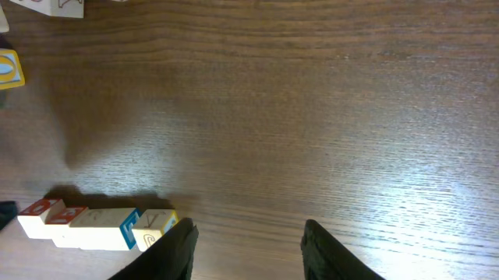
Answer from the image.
Q: How far forward is the pale wooden block near (158, 220), measured from the fingertips along where the gripper points, in centimetres? A rough figure will do. Answer in JSON.
A: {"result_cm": 11}
Q: Fingertips to the red-printed end block near (63, 218): how far, in centimetres? A rough figure will do. Answer in JSON.
A: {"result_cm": 26}
Q: to reach the pale wooden block near (158, 220) do the jaws go right? Answer in JSON.
A: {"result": false}
